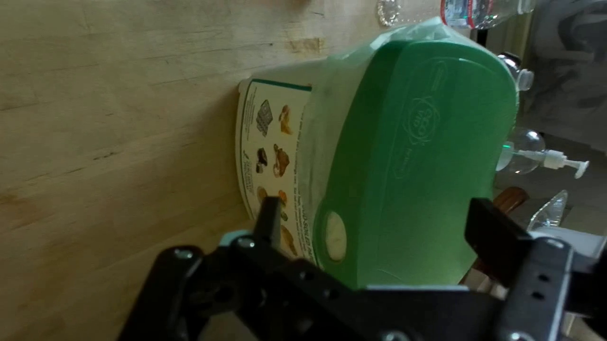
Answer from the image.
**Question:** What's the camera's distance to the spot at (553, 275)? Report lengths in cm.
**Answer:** The camera is 9.4 centimetres from the spot at (553, 275).

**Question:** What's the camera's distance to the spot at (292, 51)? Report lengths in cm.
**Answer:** The camera is 41.8 centimetres from the spot at (292, 51).

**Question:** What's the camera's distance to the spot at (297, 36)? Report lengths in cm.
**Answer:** The camera is 41.8 centimetres from the spot at (297, 36).

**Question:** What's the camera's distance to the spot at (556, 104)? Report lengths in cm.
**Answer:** The camera is 100.3 centimetres from the spot at (556, 104).

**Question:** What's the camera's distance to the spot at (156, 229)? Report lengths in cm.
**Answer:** The camera is 36.3 centimetres from the spot at (156, 229).

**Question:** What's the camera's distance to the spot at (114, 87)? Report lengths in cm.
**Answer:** The camera is 30.1 centimetres from the spot at (114, 87).

